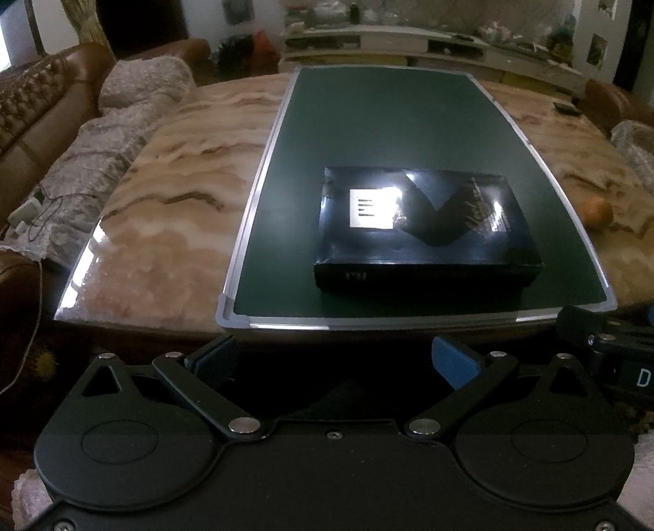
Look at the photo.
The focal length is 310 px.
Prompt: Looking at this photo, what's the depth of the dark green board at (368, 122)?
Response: 58.1 cm

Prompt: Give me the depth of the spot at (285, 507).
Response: 3.9 cm

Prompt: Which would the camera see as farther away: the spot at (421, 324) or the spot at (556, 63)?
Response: the spot at (556, 63)

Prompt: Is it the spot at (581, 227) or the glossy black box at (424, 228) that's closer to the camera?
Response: the glossy black box at (424, 228)

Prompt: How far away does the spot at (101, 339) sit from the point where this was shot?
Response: 36.7 cm

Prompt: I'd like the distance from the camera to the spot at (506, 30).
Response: 145.1 cm

